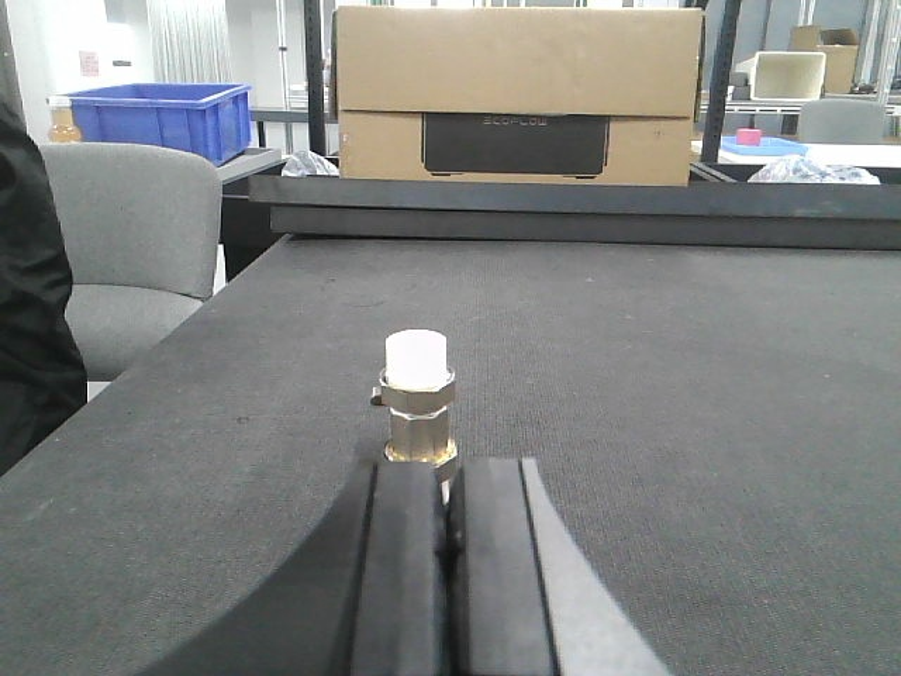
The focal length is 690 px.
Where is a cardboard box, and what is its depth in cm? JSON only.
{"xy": [530, 95], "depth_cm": 87.7}
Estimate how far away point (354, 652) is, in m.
0.07
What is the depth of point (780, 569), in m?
0.33
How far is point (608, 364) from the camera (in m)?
0.56
